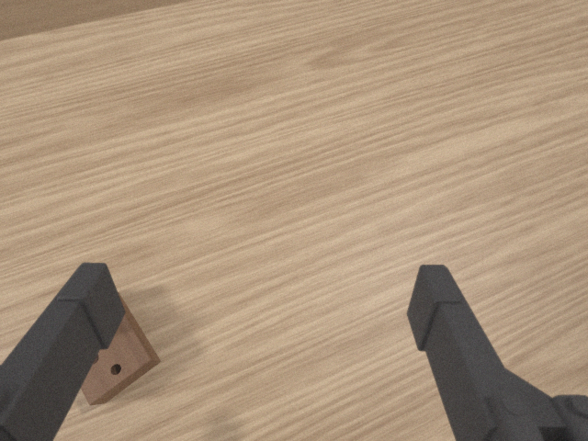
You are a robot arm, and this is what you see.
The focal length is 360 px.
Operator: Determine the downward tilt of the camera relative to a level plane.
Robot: ~66°
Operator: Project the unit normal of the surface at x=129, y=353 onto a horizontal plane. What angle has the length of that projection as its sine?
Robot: ~0°
